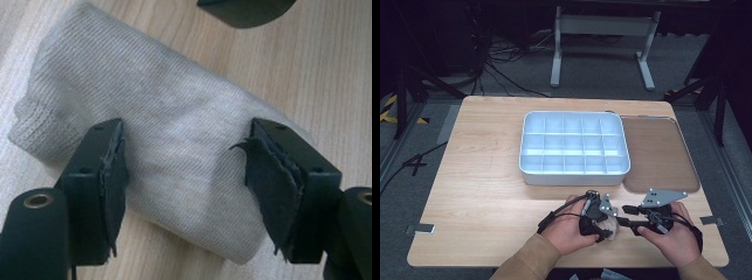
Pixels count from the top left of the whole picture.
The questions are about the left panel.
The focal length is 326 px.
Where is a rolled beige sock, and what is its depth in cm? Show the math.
Pixel: (162, 140)
Edge pixels: (33, 65), (244, 182)
Size in pixels = √((244 − 33)² + (182 − 65)²) = 241 px
Actual size ≈ 7.0 cm
Depth = focal length × actual size ÷ size in pixels = 326 × 7.0 ÷ 241 = 9.5 cm
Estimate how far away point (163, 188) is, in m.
0.101
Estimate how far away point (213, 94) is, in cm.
10.1
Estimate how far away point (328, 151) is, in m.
0.133
